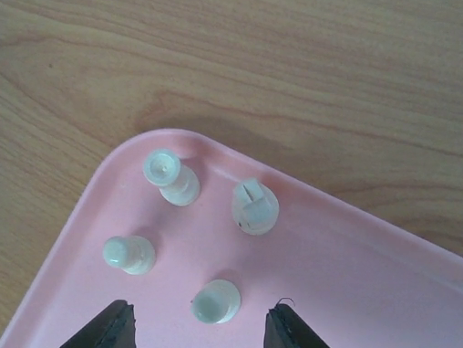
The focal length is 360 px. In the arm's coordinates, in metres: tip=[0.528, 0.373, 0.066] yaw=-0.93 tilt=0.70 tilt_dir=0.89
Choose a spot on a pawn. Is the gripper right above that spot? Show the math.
Pawn: at (132, 255)
Going straight down, the gripper lands at: (216, 314)
Error right in the picture: about -0.031 m
Error up in the picture: about 0.018 m
Picture right, in the arm's axes = (cos(yaw), sin(yaw)) = (cos(-0.93), sin(-0.93)) = (0.598, -0.802)
Picture up, in the arm's axes = (-sin(yaw), cos(yaw)) = (0.802, 0.598)
Move = error right * picture right + error up * picture up = -0.031 * (0.598, -0.802) + 0.018 * (0.802, 0.598) = (-0.004, 0.036) m
Target = tip + move = (0.528, 0.373) + (-0.004, 0.036) = (0.524, 0.409) m
Length of the move = sqrt((-0.004)^2 + 0.036^2) = 0.036 m
Lined up (within 0.02 m)? 0.036 >= 0.02, so no
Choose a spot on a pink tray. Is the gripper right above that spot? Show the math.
Pink tray: at (397, 305)
Going straight down, the gripper lands at: (216, 314)
Error right in the picture: about 0.063 m
Error up in the picture: about 0.002 m
Picture right, in the arm's axes = (cos(yaw), sin(yaw)) = (cos(-0.93), sin(-0.93)) = (0.598, -0.802)
Picture up, in the arm's axes = (-sin(yaw), cos(yaw)) = (0.802, 0.598)
Move = error right * picture right + error up * picture up = 0.063 * (0.598, -0.802) + 0.002 * (0.802, 0.598) = (0.039, -0.049) m
Target = tip + move = (0.528, 0.373) + (0.039, -0.049) = (0.567, 0.324) m
Length of the move = sqrt(0.039^2 + (-0.049)^2) = 0.063 m
Lined up (within 0.02 m)? 0.063 >= 0.02, so no
